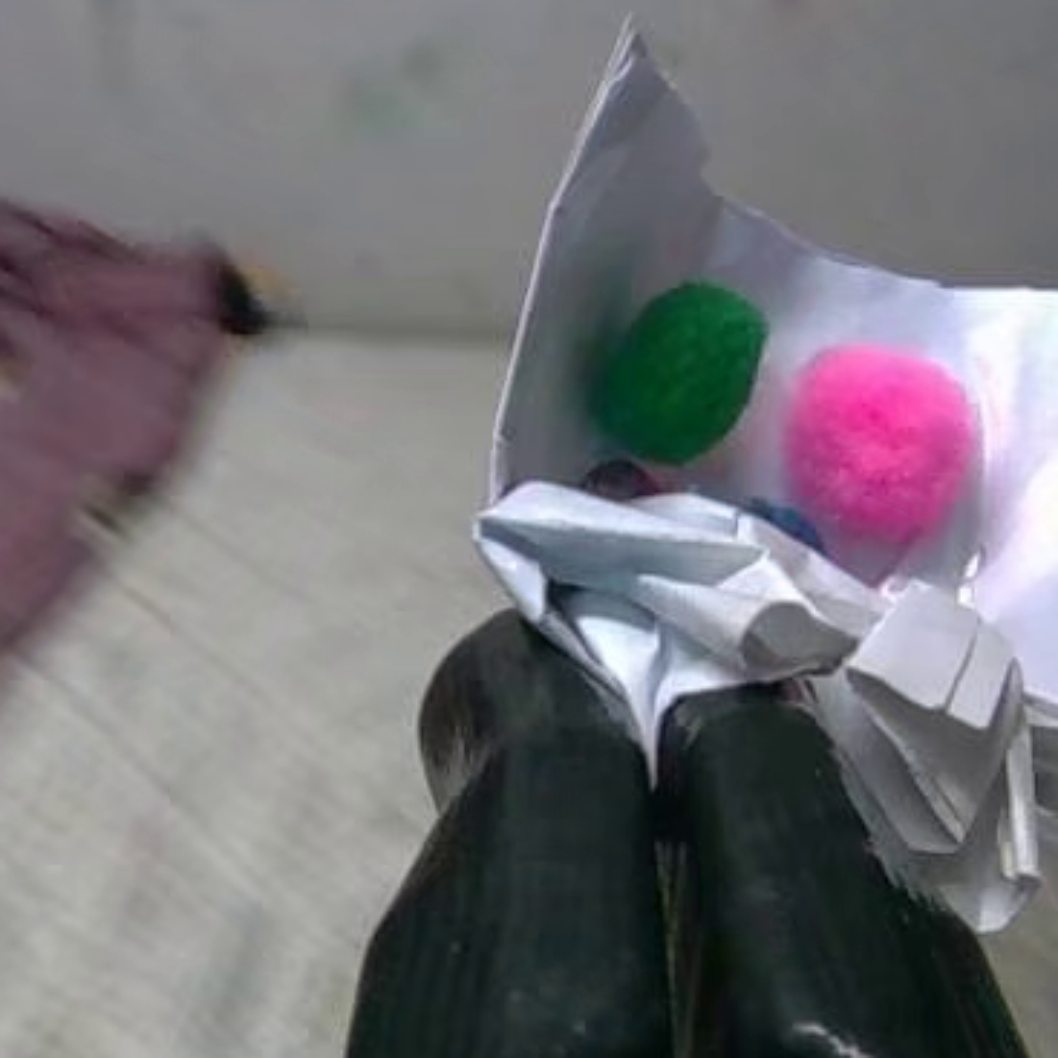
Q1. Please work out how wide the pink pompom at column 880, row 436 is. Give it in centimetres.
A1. ~2.2 cm

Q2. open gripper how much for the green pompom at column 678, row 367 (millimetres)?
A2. ~16 mm

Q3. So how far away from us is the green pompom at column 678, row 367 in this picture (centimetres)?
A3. ~12.2 cm

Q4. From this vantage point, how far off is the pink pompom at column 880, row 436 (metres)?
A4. ~0.131 m

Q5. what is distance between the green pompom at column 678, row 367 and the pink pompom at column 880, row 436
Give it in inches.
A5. ~1.0 in

